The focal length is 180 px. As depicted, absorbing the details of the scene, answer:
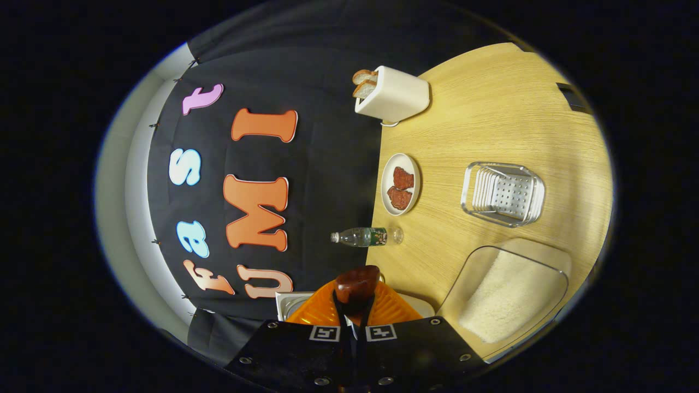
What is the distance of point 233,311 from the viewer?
0.713 metres

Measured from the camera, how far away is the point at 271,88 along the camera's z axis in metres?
0.579

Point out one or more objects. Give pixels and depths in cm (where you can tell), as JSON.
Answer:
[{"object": "white plate", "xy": [391, 188], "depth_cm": 59.7}, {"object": "white toaster", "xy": [395, 95], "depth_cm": 34.1}, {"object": "wire-mesh metal chopstick holder", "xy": [504, 194]}, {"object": "small clear water bottle", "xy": [362, 237]}, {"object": "dark brown wooden spoon", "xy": [356, 286], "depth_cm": 9.3}]

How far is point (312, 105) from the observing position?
2.139 ft

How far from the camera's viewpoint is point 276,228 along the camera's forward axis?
0.721m

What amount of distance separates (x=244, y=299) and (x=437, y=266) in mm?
1056

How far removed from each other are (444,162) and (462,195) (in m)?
0.105

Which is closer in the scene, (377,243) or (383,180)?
(377,243)

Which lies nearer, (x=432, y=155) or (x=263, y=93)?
(x=432, y=155)

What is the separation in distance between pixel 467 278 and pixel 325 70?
1025 millimetres

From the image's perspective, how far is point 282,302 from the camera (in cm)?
38.9

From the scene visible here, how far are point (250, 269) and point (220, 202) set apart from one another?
40.3 cm

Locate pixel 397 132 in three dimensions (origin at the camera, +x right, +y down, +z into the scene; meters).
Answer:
(0.163, -0.279, 0.576)

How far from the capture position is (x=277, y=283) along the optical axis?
2.561 feet

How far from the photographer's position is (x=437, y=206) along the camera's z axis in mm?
402

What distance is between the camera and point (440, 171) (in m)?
0.384

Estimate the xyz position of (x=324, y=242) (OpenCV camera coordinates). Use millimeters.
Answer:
(-134, 225, 794)

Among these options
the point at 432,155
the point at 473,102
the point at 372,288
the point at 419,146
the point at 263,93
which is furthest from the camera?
the point at 263,93
